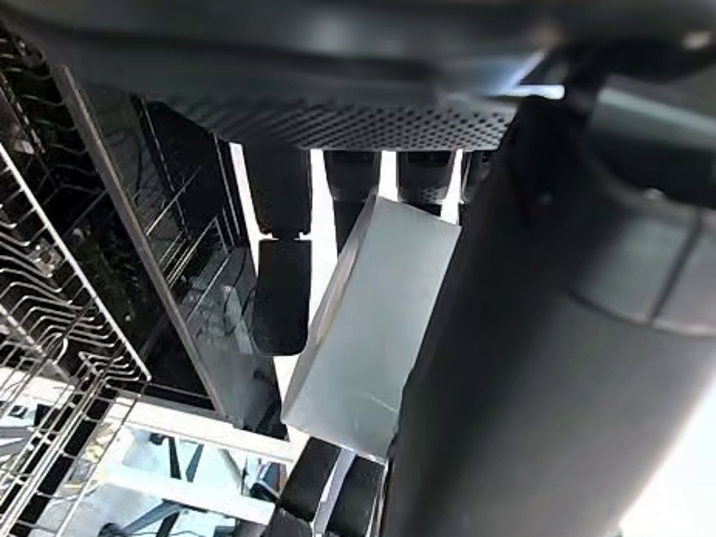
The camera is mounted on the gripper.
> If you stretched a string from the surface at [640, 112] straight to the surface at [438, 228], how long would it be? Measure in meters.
0.079
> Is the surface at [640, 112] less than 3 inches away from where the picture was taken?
Yes
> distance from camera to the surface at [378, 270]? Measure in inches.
4.6
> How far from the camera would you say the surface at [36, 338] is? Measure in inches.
22.5
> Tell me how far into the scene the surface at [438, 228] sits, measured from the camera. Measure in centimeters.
11.9
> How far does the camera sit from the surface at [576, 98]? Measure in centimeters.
4.3
